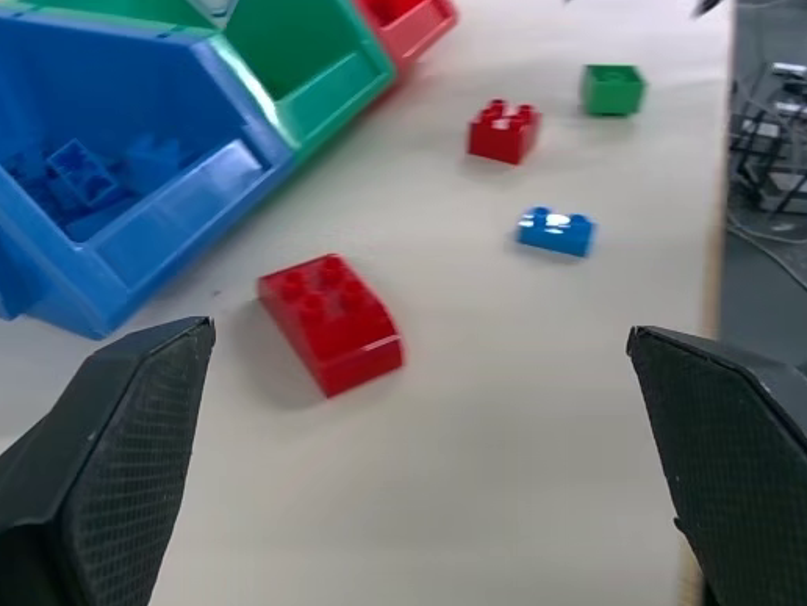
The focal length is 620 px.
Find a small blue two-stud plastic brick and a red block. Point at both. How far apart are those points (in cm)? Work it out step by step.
Small blue two-stud plastic brick: at (566, 234), depth ≈ 26.4 cm
Red block: at (333, 320), depth ≈ 21.5 cm
Difference across the image ≈ 10.3 cm
Depth difference = 26.4 − 21.5 = 4.9 cm
Straight-line distance = √(difference across the image² + depth difference²) = √(10.3² + 4.9²) = 11.4 cm
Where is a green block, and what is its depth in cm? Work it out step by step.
Location: (612, 88)
Edges: (581, 90), (643, 90)
Span in pixels = 643 − 581 = 62 px
Physical span ≈ 3.6 cm
Depth = focal length × physical span / span in pixels = 620 × 3.6 / 62 = 36.0 cm
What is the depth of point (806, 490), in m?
0.063
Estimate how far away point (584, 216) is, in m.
0.268
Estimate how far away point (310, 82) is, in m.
0.312
